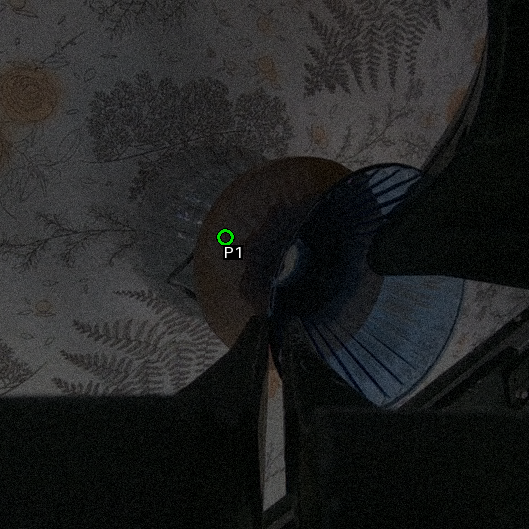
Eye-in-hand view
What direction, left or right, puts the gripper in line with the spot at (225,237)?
left
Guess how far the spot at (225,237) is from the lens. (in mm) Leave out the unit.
176
